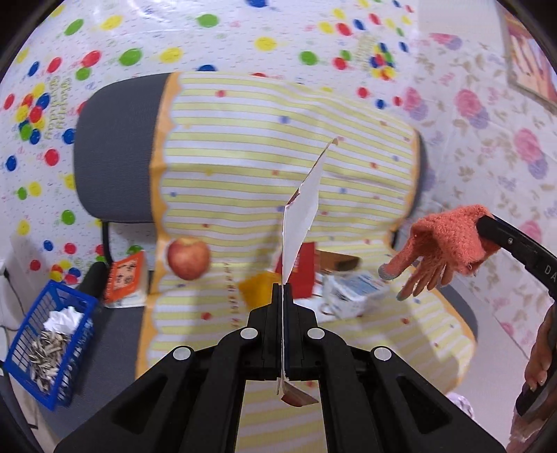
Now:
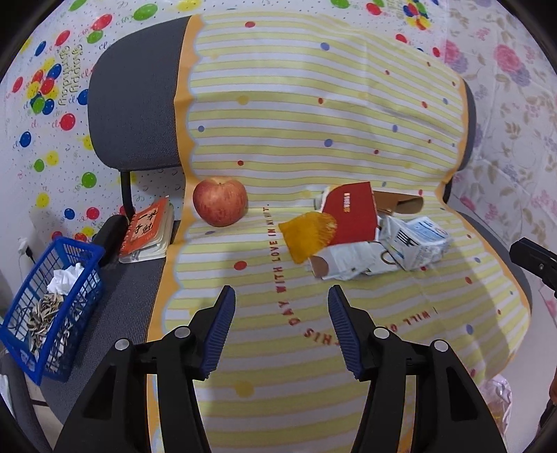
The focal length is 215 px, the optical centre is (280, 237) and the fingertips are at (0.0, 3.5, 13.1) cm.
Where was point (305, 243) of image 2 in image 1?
[258, 298]
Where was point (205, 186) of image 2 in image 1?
[177, 248]
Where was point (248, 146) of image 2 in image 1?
[212, 212]
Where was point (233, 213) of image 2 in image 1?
[200, 271]
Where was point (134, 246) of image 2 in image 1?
[117, 295]
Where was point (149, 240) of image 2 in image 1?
[131, 292]
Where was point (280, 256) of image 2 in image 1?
[239, 309]
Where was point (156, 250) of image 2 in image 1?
[136, 299]
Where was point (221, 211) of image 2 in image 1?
[190, 270]
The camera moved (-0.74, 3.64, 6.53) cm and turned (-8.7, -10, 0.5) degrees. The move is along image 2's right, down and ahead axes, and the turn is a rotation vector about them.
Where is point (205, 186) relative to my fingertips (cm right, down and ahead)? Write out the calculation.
In image 1: (177, 248)
Lens distortion: too large to triangulate
Depth by eye ≈ 27.2 cm
Right of the camera ≈ -10.0 cm
Down from the camera ≈ -6.8 cm
Offset = (right, down, depth) - fingertips = (-10.0, -6.8, 27.2) - (0.0, 3.5, 13.1) = (-10.0, -10.3, 14.1) cm
Would closing now pinch that exact spot? no
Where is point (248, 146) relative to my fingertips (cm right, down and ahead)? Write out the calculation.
In image 1: (212, 212)
Lens distortion: too large to triangulate
Depth by eye ≈ 29.2 cm
Right of the camera ≈ -4.7 cm
Down from the camera ≈ -13.3 cm
Offset = (right, down, depth) - fingertips = (-4.7, -13.3, 29.2) - (0.0, 3.5, 13.1) = (-4.7, -16.8, 16.1) cm
Would closing now pinch that exact spot? no
